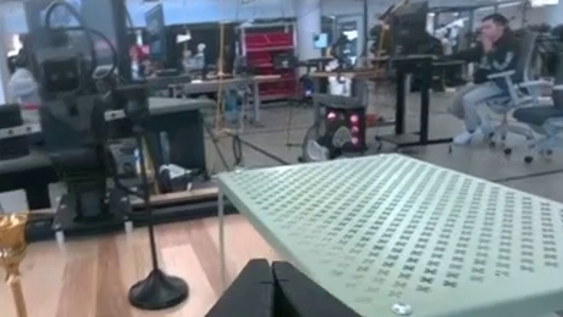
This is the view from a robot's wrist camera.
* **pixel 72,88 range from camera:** 56 cm.
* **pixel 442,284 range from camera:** 24 cm.
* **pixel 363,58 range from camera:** 461 cm.
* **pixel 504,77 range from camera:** 450 cm.
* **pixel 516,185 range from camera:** 369 cm.
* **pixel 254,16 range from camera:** 436 cm.
